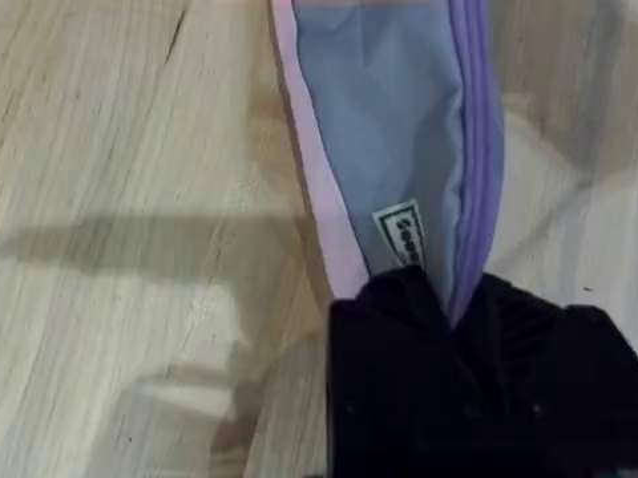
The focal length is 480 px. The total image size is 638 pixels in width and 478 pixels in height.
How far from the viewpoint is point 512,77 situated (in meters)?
0.29

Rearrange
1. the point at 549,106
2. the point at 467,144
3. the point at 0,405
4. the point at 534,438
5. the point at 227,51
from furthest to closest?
1. the point at 549,106
2. the point at 227,51
3. the point at 0,405
4. the point at 467,144
5. the point at 534,438

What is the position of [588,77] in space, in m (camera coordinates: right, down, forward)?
(0.165, -0.099, 0.298)

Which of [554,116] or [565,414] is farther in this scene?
[554,116]

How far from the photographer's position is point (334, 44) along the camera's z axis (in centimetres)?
19.5

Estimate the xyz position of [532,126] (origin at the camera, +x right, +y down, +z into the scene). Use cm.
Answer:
(12.6, -6.6, 28.6)

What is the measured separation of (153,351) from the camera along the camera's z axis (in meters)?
0.23

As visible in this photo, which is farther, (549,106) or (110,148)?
(549,106)

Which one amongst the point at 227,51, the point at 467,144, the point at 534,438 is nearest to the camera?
the point at 534,438

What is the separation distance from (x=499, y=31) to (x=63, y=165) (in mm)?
251

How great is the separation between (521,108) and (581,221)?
0.248ft

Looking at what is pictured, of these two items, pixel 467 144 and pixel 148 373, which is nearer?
pixel 467 144

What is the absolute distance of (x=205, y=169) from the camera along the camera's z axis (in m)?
0.24

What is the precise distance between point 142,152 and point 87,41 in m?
0.06

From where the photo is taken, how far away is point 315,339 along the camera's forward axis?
0.808 feet

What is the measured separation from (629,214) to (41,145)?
32.7cm

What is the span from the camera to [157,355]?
230mm

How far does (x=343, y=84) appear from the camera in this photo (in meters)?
0.19

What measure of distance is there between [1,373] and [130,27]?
0.17m

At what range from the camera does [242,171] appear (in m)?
0.25

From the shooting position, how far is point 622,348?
5.55 inches

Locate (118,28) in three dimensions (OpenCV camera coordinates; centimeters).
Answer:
(-9.9, -10.5, 24.1)

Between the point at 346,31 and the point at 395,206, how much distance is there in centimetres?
7.2
